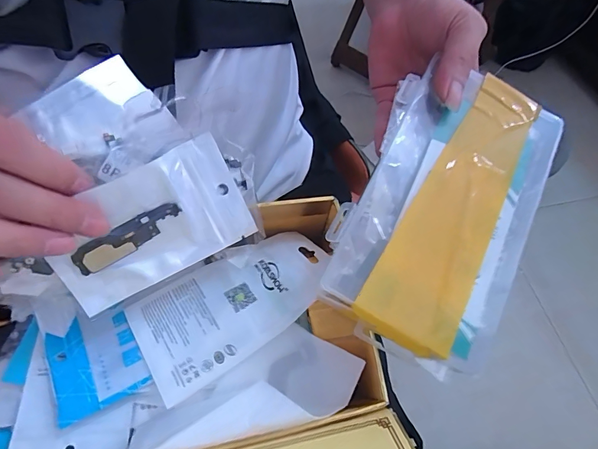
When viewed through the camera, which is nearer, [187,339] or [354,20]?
[187,339]

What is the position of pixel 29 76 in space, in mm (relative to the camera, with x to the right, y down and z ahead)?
(-168, -92, 230)

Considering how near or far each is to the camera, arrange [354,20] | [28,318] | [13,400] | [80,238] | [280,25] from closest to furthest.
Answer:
[80,238] < [13,400] < [28,318] < [280,25] < [354,20]

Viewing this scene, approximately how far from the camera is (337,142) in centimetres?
57.3

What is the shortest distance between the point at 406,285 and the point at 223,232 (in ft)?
0.41

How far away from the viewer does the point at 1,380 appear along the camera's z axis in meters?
0.24

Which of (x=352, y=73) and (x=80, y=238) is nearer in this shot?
(x=80, y=238)

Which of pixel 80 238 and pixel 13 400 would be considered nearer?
pixel 80 238

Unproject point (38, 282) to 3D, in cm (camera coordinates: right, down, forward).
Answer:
(-15.1, 3.3, 21.4)

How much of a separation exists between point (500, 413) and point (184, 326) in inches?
37.45

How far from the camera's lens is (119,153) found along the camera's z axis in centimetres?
22.1

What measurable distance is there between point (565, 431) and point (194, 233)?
976 millimetres

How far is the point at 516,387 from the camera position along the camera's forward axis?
89.9 centimetres

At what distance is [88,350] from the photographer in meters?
0.25

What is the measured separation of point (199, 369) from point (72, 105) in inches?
7.00

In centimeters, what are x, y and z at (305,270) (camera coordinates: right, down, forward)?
(0.5, 3.4, 27.7)

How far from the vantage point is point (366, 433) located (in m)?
0.21

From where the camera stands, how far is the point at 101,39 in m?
0.23

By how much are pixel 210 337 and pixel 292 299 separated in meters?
0.06

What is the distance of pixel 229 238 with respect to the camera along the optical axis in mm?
257

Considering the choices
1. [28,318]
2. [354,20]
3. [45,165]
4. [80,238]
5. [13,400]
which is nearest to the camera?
[45,165]

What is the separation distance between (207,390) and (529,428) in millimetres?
934

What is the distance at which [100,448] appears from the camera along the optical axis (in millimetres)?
231
